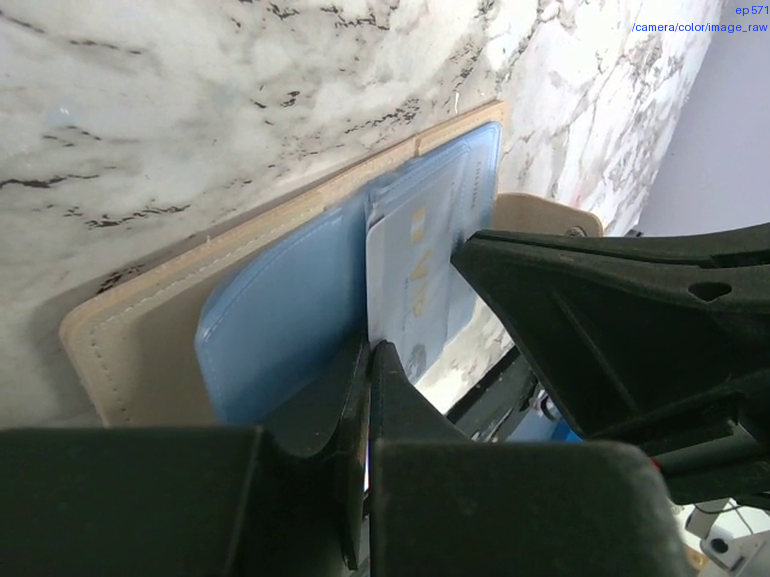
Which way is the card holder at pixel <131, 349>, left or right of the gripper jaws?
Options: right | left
left
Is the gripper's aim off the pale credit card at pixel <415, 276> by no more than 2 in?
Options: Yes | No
Yes
